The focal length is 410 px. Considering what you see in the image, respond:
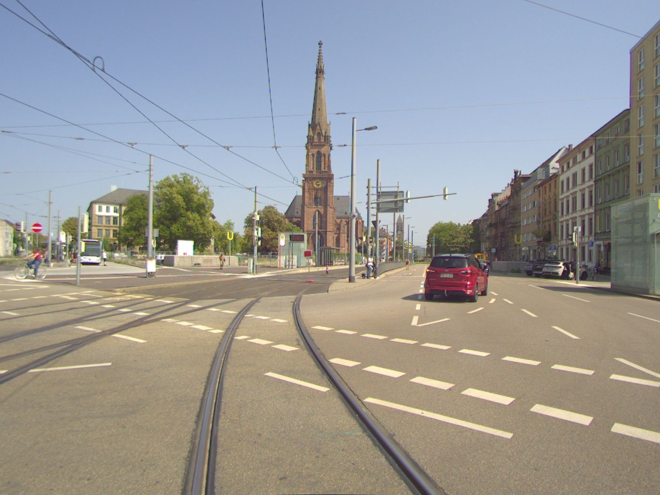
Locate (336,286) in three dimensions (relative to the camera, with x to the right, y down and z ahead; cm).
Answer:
(27, 161, 1767)

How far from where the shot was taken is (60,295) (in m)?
12.5

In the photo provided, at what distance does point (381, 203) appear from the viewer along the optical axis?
98.3ft

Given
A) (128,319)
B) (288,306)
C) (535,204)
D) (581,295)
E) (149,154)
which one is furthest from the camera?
(535,204)

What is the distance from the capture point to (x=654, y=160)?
3785 centimetres

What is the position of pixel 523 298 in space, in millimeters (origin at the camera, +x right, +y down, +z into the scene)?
(6317, 1602, 13258)

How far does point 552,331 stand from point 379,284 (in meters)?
11.2

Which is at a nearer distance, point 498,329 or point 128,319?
point 498,329

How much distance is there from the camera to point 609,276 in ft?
67.8

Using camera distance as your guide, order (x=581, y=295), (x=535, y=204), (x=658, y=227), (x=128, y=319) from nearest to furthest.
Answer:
1. (x=128, y=319)
2. (x=581, y=295)
3. (x=658, y=227)
4. (x=535, y=204)

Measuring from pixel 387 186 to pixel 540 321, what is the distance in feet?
72.4

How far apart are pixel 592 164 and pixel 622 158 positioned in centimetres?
783

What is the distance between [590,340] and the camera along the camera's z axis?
6765mm

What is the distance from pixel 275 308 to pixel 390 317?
10.00 ft

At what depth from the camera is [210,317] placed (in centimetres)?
898

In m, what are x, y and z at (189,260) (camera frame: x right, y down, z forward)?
(-17.68, 1.61, 50.95)

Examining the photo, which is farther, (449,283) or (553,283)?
(553,283)

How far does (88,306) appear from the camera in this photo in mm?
10333

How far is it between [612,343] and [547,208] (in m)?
71.3

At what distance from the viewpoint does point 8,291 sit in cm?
1333

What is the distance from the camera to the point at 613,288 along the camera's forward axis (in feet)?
59.9

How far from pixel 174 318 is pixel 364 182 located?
75.5ft

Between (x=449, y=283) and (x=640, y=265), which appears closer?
(x=449, y=283)
